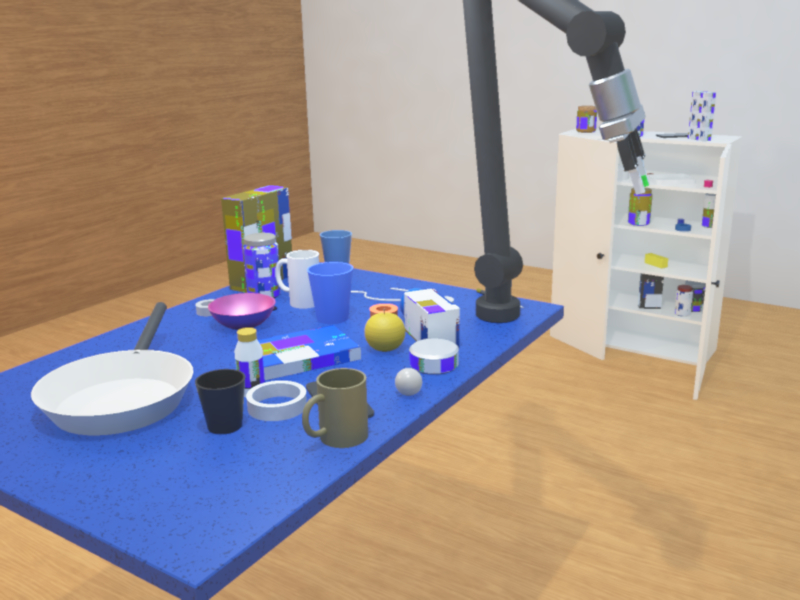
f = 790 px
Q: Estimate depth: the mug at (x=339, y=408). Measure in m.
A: 1.09 m
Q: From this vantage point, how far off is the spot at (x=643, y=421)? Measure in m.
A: 2.77 m
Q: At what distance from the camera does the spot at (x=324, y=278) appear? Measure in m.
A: 1.53 m
